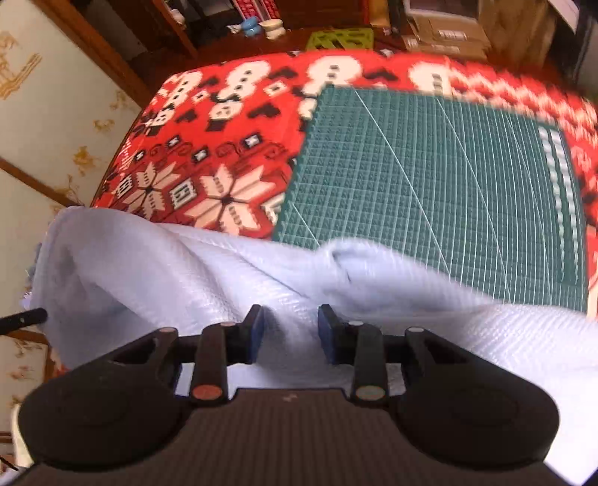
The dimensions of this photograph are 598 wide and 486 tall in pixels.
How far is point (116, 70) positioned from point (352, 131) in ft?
4.789

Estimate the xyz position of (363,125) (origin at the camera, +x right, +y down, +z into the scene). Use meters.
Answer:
(0.067, -0.127, 0.260)

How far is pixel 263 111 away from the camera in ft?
1.006

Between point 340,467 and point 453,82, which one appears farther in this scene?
point 453,82

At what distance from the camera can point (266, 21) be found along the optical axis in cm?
118.2

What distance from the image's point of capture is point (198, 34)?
141.2 cm

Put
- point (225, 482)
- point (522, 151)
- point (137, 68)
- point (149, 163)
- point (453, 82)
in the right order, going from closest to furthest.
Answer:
point (225, 482)
point (522, 151)
point (453, 82)
point (149, 163)
point (137, 68)

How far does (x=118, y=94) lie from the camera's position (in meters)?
1.083

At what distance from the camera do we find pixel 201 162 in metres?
0.307

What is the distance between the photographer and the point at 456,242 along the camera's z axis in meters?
0.199

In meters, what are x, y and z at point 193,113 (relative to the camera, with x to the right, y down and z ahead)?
(-0.151, -0.197, 0.349)

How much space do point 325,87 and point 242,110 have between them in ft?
0.356

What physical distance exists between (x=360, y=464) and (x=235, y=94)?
405mm

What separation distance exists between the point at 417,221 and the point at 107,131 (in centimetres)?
154.8

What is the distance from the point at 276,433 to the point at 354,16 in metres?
1.510

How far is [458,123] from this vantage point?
0.763 ft

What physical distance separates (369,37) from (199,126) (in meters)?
1.067

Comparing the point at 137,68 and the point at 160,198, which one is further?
the point at 137,68

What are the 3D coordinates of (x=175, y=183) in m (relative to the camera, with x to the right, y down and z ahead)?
(-0.148, -0.081, 0.309)

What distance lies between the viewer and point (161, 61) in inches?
60.42

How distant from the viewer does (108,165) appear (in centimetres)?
119.6

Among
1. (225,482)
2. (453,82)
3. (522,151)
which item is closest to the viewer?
(225,482)

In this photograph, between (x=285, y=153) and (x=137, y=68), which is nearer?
(x=285, y=153)
